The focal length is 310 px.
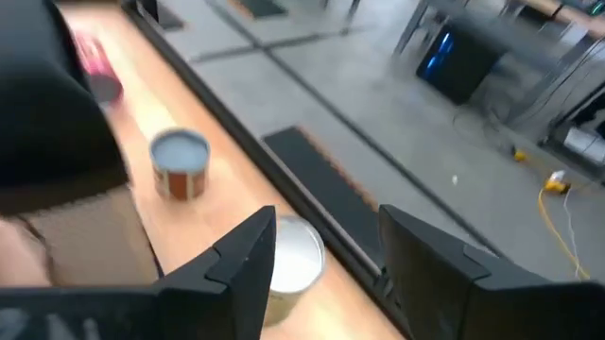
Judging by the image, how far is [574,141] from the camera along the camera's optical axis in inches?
95.40

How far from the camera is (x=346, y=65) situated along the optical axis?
239.8cm

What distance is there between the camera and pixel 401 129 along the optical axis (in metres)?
2.067

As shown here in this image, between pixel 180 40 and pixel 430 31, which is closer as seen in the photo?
pixel 180 40

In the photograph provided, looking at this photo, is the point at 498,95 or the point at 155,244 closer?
the point at 155,244

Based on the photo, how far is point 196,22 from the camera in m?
2.208

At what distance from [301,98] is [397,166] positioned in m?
0.734

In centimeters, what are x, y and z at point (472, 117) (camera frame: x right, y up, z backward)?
(137.8, 42.4, -245.3)

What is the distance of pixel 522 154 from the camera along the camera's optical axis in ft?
7.565

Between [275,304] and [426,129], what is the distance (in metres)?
2.147

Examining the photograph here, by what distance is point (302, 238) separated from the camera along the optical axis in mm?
265

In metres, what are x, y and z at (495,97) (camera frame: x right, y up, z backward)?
(1.801, 0.670, -2.812)

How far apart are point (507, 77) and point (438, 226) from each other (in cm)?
232.3

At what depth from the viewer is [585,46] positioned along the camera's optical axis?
6.715ft

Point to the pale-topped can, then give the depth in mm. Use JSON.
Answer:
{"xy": [288, 260], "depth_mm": 248}

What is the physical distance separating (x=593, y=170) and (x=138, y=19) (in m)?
3.152

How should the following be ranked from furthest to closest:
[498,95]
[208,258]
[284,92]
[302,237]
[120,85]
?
[498,95]
[284,92]
[120,85]
[302,237]
[208,258]

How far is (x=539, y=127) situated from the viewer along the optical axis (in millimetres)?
2674
